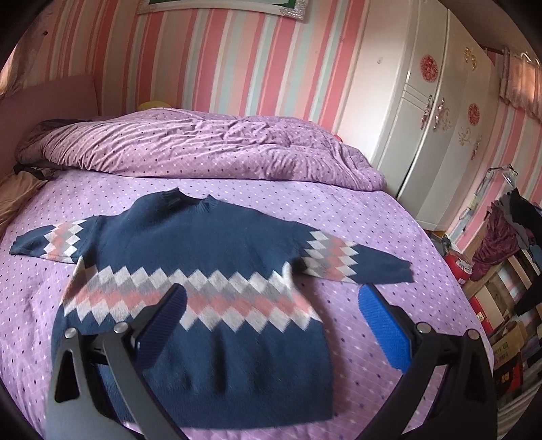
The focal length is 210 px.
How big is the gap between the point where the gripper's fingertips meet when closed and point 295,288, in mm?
298

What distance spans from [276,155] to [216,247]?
0.501m

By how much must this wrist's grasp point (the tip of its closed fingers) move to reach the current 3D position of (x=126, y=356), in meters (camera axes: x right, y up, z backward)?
(-0.052, -0.010, 0.081)

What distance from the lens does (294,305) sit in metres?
0.396

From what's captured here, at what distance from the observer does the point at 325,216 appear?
70.3cm

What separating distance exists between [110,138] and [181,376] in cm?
89.0

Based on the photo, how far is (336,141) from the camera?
1.097 metres

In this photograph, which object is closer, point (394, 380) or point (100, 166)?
point (394, 380)

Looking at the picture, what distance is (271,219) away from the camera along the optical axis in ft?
2.004

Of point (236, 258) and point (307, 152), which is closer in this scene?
point (236, 258)

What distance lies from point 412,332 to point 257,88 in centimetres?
171.2

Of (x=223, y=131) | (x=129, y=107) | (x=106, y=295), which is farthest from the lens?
(x=129, y=107)

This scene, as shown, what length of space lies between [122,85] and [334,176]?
178.7 centimetres

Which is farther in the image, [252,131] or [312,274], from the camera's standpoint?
[252,131]

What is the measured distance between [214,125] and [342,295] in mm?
863

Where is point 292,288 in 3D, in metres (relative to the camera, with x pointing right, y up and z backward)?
(0.043, -0.132, -0.408)

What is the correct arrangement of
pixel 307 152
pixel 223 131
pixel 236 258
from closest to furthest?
pixel 236 258
pixel 223 131
pixel 307 152

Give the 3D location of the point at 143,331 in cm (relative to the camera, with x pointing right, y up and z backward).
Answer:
(-5.2, -4.4, -6.5)

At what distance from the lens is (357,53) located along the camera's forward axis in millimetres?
1206

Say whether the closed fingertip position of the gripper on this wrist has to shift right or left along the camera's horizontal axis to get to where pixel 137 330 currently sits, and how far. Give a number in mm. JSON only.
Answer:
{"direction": "left", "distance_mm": 56}

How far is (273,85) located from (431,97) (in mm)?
1194

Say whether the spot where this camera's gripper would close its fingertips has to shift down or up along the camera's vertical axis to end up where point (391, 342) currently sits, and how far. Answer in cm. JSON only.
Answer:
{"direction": "down", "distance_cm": 1.7}

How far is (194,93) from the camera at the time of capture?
1.319 meters

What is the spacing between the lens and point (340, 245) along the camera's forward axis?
0.588 meters

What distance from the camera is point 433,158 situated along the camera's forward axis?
1232mm

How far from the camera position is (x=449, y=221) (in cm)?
173.0

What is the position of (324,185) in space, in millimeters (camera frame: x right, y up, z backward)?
(243, 171, -927)
